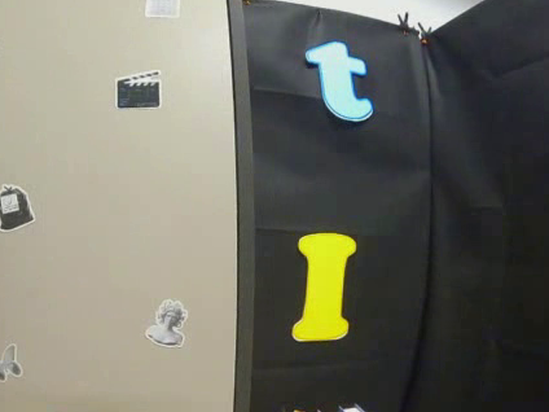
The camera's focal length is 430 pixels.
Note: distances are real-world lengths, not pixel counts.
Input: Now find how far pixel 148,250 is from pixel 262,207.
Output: Approx. 0.622 metres.
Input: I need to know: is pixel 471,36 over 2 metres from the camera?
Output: Nope.
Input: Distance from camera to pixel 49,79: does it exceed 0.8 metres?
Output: Nope.
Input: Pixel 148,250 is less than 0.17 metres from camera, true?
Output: Nope.
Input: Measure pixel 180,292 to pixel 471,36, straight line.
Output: Approx. 1.092 metres.
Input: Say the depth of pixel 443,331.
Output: Approx. 0.998 metres.
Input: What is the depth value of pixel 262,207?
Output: Approx. 0.987 metres.
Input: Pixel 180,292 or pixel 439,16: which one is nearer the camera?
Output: Pixel 180,292.
